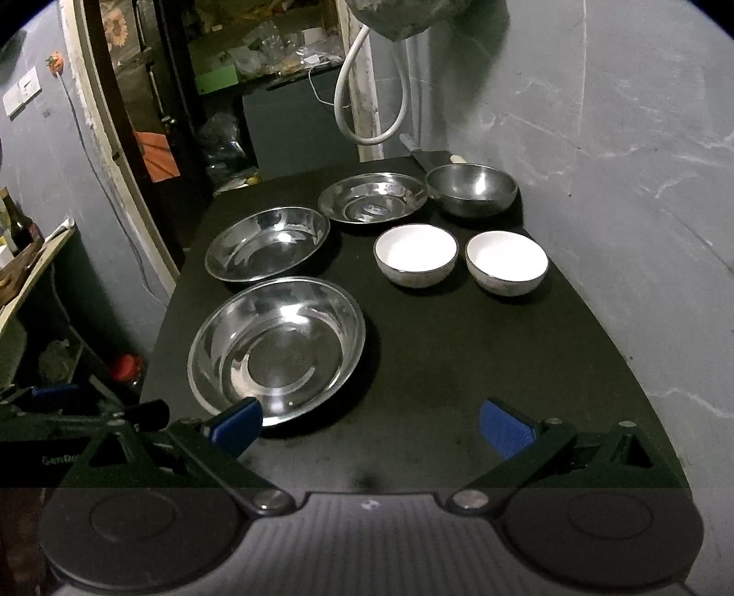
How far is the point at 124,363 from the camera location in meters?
1.047

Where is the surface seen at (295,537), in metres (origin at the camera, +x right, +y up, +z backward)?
(-0.012, -0.034, -0.044)

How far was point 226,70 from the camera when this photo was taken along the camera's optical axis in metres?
1.374

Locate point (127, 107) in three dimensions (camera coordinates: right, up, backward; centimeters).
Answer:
(-120.8, 104.9, -110.7)

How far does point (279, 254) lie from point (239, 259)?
2.22 inches

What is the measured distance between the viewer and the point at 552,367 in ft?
0.876

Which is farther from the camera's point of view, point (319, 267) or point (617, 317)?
point (319, 267)

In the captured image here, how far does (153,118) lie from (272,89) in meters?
0.763

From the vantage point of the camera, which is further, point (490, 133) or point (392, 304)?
point (490, 133)

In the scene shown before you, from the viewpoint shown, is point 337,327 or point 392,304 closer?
point 337,327

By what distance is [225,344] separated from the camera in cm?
31.5

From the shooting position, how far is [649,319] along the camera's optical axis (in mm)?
224

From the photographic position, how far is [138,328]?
1081 mm

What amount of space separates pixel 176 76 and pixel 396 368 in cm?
173.2

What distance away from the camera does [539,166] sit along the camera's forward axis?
1.124ft

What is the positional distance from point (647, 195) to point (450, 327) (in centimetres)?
22.1

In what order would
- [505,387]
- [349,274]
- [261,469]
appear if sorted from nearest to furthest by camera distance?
1. [261,469]
2. [505,387]
3. [349,274]

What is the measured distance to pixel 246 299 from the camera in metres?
0.336

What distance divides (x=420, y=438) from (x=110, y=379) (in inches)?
51.30

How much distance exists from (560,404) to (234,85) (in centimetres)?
208.2

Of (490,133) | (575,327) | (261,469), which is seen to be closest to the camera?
(261,469)

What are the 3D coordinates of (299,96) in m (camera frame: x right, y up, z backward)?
(-0.252, 0.786, -0.992)

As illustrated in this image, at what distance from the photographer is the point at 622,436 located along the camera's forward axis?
6.9 centimetres
